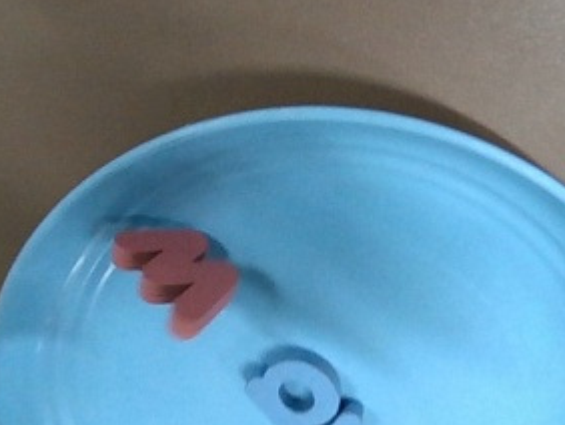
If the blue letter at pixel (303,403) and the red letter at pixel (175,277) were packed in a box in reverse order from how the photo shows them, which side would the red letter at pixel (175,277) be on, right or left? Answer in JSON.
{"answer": "right"}
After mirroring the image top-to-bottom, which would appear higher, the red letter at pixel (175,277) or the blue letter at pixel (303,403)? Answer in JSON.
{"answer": "the blue letter"}
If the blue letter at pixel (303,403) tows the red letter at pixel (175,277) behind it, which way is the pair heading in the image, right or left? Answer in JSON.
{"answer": "right"}
